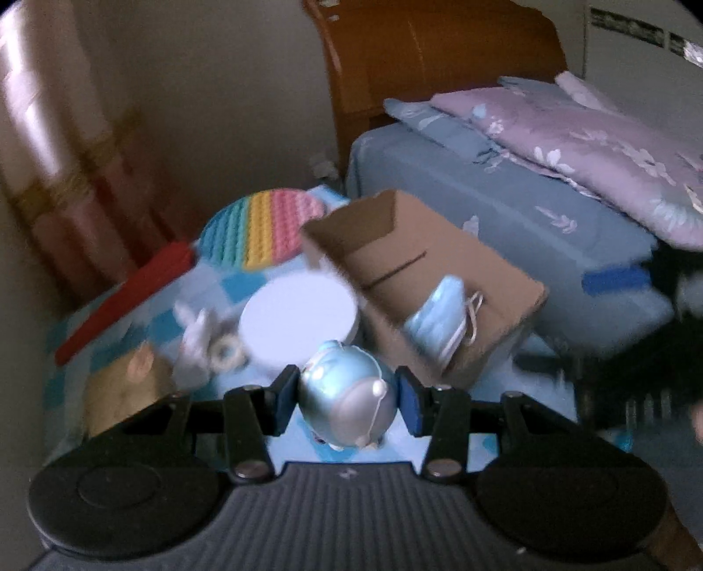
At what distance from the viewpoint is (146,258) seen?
23.22 inches

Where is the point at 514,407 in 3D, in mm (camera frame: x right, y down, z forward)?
(48, 32, 82)

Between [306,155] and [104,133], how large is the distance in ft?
2.795

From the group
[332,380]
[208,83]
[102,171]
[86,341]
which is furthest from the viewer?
[208,83]

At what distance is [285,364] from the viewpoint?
0.752 feet

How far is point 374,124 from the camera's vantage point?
1043mm

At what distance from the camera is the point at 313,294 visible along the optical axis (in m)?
0.272

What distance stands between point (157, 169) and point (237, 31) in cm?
52.3

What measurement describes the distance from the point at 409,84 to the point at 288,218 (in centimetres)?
91.4

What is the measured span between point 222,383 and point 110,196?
45.4cm

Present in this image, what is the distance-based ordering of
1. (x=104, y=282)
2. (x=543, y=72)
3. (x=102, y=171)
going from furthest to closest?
(x=543, y=72) > (x=104, y=282) > (x=102, y=171)

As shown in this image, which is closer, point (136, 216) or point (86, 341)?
point (86, 341)

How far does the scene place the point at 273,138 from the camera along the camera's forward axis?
3.516 ft

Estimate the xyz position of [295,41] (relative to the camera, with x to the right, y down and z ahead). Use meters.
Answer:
(-0.178, -0.866, 0.858)

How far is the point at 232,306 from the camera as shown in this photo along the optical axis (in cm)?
37.3

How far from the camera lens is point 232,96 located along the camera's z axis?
35.16 inches

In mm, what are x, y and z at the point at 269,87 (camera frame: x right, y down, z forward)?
(-268, -712, 934)

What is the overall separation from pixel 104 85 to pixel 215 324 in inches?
25.94

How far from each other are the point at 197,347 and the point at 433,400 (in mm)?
267

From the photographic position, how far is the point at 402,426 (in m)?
0.253

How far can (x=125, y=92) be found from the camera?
2.052 feet

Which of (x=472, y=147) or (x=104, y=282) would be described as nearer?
(x=104, y=282)

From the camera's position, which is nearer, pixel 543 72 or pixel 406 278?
pixel 406 278
